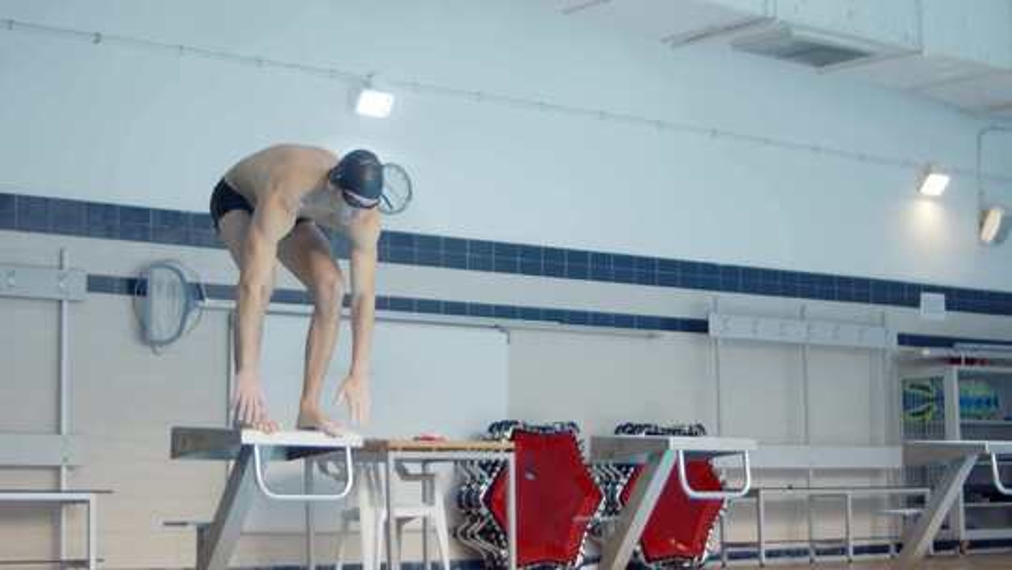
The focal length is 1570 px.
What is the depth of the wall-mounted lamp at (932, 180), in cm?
1153.1
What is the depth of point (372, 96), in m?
8.914
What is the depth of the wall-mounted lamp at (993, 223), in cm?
1189.8
